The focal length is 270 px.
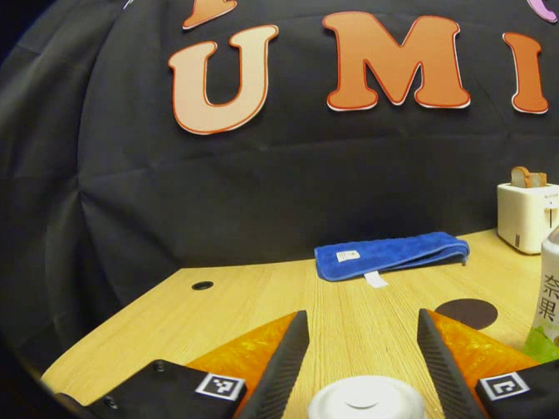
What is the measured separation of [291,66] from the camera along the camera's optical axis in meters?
0.58

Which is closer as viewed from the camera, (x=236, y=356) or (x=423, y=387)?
(x=236, y=356)

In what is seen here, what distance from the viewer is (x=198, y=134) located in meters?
0.67

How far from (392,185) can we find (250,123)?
1.321 feet

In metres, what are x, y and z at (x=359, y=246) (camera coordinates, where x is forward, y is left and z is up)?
(0.640, -0.197, -0.108)

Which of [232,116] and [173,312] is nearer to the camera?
[173,312]

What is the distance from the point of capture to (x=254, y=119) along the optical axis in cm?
63.3

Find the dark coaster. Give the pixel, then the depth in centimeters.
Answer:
(466, 311), 30.0 centimeters

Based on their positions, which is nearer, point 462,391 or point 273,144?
point 462,391

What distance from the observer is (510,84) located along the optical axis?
41.2 cm

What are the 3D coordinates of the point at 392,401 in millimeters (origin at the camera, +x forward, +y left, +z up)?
(137, -68, -168)

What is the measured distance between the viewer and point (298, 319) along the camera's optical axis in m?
0.14

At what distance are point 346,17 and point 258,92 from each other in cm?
32.7

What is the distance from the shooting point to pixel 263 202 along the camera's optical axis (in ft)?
2.27

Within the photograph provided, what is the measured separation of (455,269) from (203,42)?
93.1 centimetres

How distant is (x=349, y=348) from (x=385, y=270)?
0.29 meters

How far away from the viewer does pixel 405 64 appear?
0.51 m

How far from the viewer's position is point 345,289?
20.03 inches
